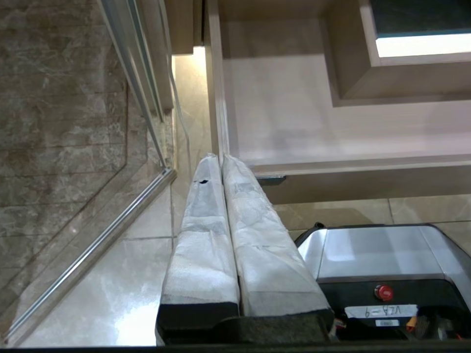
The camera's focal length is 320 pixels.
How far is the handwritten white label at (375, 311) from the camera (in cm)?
55.0
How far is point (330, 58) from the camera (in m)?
0.631
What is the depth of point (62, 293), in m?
0.756
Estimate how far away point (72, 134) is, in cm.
86.4
